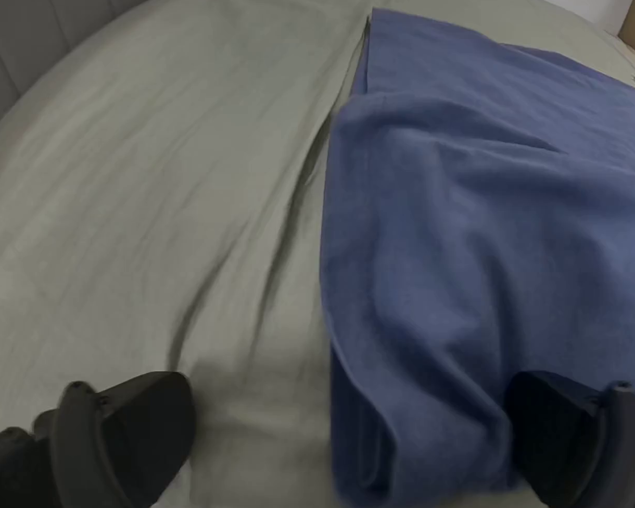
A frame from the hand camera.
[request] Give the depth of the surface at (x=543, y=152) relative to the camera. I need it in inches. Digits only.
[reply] 6.1
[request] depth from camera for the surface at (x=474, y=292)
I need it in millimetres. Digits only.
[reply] 123
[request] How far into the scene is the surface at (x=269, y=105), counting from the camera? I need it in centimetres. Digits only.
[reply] 14.8
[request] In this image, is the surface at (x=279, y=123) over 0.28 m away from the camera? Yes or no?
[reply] No.
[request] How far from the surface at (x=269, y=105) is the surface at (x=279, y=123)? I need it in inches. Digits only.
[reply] 0.7
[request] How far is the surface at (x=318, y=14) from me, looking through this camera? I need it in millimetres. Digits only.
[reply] 229
